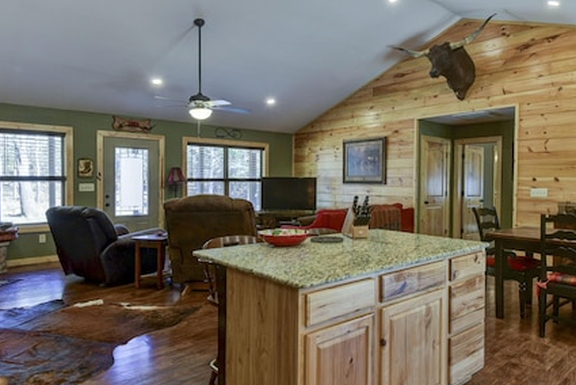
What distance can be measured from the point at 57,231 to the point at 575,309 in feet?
18.7

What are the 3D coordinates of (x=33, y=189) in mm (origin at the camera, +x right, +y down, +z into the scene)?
(-3817, -50, 7146)

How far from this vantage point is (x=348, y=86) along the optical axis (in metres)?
7.73

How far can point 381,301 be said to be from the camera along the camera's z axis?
1.98 meters

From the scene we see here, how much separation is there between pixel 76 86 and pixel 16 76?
0.68 metres

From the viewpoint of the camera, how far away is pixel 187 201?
190 inches

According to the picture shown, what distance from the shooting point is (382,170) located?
7.49m

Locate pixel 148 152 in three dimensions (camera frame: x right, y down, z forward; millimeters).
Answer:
(-2400, -700, 7987)

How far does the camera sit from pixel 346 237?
2.78 meters

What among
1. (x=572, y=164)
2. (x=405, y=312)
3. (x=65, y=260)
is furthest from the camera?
(x=65, y=260)

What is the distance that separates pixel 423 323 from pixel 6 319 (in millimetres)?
3886

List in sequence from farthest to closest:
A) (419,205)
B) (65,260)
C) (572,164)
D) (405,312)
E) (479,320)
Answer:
(419,205)
(65,260)
(572,164)
(479,320)
(405,312)

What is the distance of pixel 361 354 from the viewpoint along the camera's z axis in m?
1.89

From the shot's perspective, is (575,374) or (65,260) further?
(65,260)

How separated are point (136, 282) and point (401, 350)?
4.03 meters

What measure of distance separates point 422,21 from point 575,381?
5056 mm

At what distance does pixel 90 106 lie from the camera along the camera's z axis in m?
7.23

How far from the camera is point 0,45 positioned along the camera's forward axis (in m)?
5.44

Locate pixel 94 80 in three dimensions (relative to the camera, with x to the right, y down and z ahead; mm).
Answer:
(-2660, -1561, 6447)

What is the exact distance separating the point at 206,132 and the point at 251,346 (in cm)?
701

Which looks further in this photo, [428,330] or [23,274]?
[23,274]

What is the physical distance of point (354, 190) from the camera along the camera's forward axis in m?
8.07

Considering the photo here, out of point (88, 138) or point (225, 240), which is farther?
point (88, 138)
